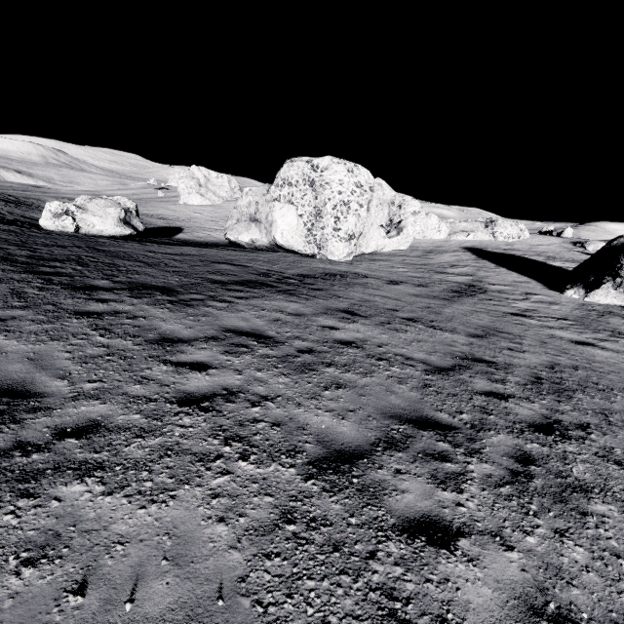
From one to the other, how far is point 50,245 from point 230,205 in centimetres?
5306

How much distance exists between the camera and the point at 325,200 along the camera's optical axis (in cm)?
2205

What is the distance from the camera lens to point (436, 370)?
22.9 ft

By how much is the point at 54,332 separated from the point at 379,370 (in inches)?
245

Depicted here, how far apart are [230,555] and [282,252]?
2610 centimetres

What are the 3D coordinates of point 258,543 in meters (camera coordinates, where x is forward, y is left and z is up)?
(2.70, 0.46, -2.00)

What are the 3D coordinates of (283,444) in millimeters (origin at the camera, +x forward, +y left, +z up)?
(3916, 361, -1658)

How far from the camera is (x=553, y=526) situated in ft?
11.2

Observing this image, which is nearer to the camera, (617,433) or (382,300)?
(617,433)

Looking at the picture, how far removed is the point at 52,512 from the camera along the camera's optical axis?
264 centimetres

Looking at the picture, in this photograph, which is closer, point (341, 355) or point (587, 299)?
point (341, 355)

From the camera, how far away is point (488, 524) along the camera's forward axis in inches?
130

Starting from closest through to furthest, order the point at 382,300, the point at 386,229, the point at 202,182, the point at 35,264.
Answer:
the point at 35,264
the point at 382,300
the point at 386,229
the point at 202,182

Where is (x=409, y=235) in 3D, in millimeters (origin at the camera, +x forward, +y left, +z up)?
(32875, -10325, 8065)

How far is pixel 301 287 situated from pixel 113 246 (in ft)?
35.7

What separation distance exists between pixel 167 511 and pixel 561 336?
14296 mm

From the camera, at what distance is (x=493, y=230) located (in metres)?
38.0

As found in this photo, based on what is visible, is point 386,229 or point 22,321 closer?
point 22,321

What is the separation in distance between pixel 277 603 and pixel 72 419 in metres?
3.06

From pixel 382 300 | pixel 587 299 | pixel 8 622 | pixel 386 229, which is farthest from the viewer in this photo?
pixel 386 229

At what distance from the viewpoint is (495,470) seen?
4141mm

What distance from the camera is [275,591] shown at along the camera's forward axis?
238 cm

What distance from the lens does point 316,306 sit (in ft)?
34.4
